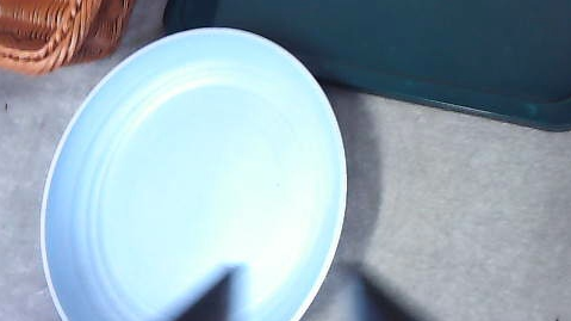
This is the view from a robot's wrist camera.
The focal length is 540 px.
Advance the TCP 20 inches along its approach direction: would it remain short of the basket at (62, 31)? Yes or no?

No.

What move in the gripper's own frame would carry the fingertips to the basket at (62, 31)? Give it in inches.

5.2 inches to the left, 0.9 inches up, 8.2 inches forward.

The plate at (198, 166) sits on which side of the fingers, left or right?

Left.

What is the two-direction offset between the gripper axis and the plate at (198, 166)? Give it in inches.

2.2 inches to the left, 2.2 inches down.

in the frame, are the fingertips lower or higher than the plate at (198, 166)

Lower.

